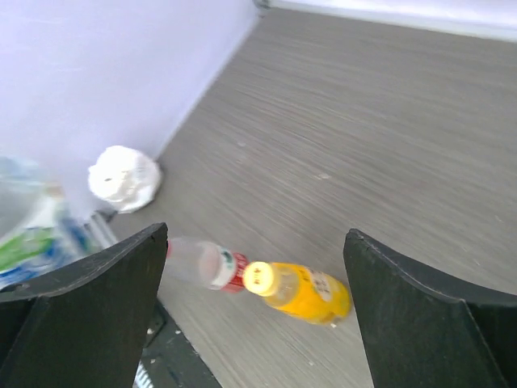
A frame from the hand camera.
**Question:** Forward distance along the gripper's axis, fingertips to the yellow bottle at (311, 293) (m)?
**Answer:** 0.055

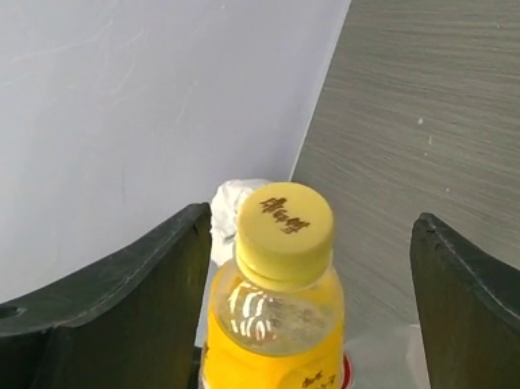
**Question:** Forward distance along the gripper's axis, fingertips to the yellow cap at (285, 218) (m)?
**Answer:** 0.014

